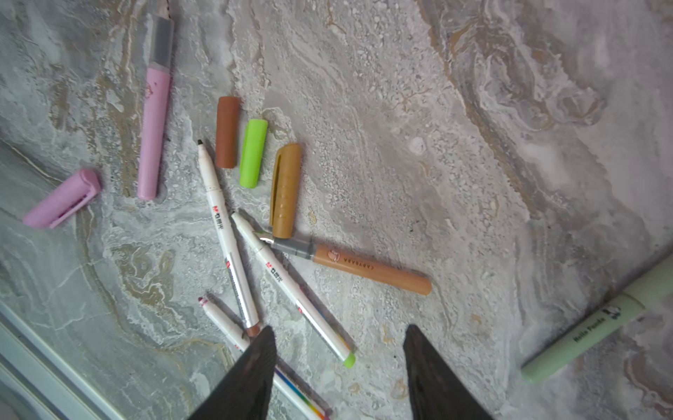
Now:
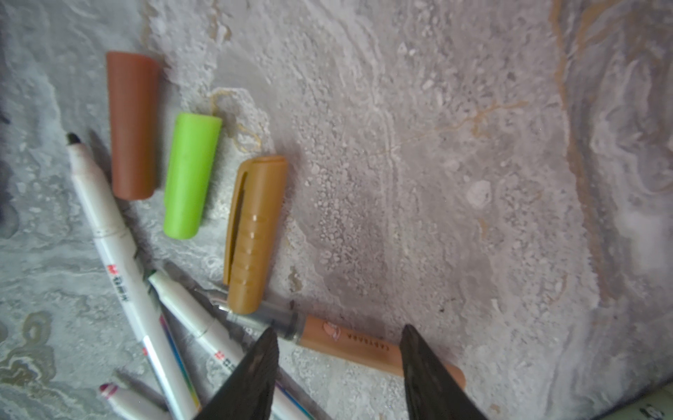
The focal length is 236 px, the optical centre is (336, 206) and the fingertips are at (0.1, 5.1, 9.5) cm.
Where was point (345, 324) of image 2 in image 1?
[347, 246]
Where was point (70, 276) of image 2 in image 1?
[188, 224]
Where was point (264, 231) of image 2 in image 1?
[291, 184]
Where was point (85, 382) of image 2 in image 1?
[188, 301]
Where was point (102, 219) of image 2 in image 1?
[210, 181]
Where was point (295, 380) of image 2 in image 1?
[318, 295]
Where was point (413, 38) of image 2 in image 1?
[360, 68]
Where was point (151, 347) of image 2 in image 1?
[231, 262]
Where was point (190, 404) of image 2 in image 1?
[253, 310]
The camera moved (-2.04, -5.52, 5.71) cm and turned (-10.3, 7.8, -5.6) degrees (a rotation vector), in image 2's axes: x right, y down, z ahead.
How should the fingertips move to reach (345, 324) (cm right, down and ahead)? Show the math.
Same point in image 1: (347, 246)
Lens distortion: small
Without the rotation = (347, 246) rotated by (10.3, -7.8, 5.6) degrees = (313, 203)
Disparity in y = 203 - 324 = -121 px
Pixels from centre = 203 - 206 = -3 px
Depth = (focal length × move down - pixels from centre × move ahead) / disparity = (236 × (-5.52) - (-3) × 5.71) / (-121) = (-1302.72 - (-17.13)) / (-121) = -1285.59 / (-121) = 10.6 cm
Right of the camera ≈ 0.4 cm
Down from the camera ≈ 5.0 cm
Offset = (right, down, depth) - fingertips = (0.4, 5.0, 10.6) - (0.1, 5.1, 9.5) = (0.3, -0.1, 1.1) cm
Would closing now pinch that exact spot? maybe
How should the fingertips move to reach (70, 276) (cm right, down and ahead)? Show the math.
Same point in image 1: (188, 224)
Lens distortion: small
Without the rotation = (188, 224) rotated by (10.3, -7.8, 5.6) degrees = (138, 163)
Disparity in y = 163 - 276 = -113 px
Pixels from centre = 163 - 206 = -43 px
Depth = (focal length × move down - pixels from centre × move ahead) / disparity = (236 × (-5.52) - (-43) × 5.71) / (-113) = (-1302.72 - (-245.53)) / (-113) = -1057.19 / (-113) = 9.4 cm
Right of the camera ≈ -10.6 cm
Down from the camera ≈ 2.6 cm
Offset = (right, down, depth) - fingertips = (-10.6, 2.6, 9.4) - (0.1, 5.1, 9.5) = (-10.7, -2.5, -0.1) cm
Would closing now pinch that exact spot? no
